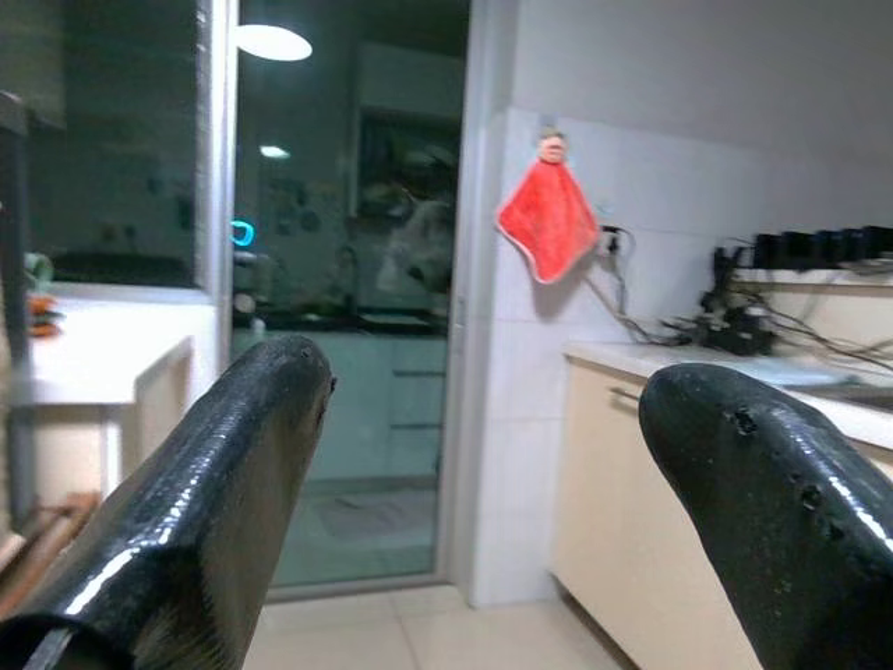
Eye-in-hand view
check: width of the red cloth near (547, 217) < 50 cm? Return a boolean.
true
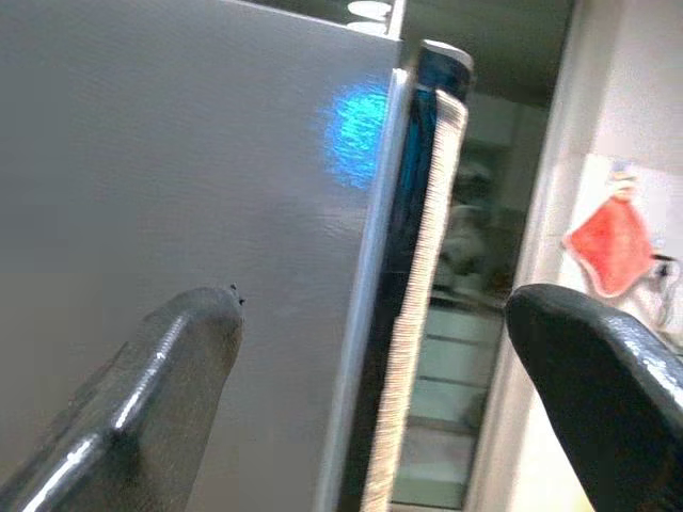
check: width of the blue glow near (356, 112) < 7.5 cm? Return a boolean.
true
